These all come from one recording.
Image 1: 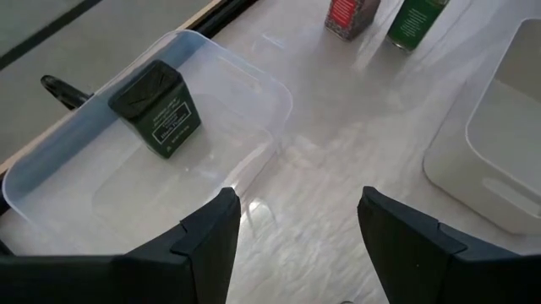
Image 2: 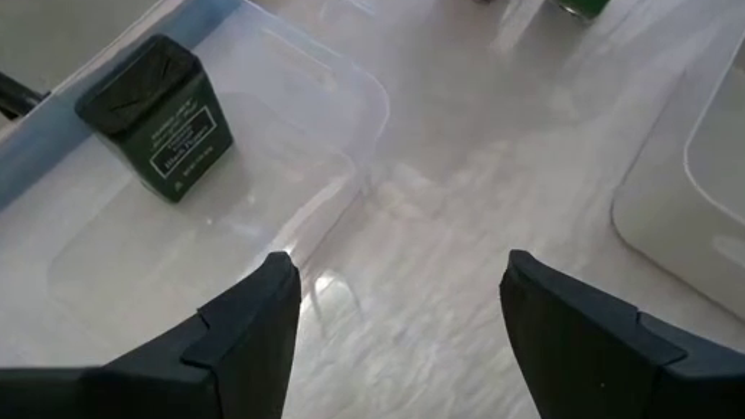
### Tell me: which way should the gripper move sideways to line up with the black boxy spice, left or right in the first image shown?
Left

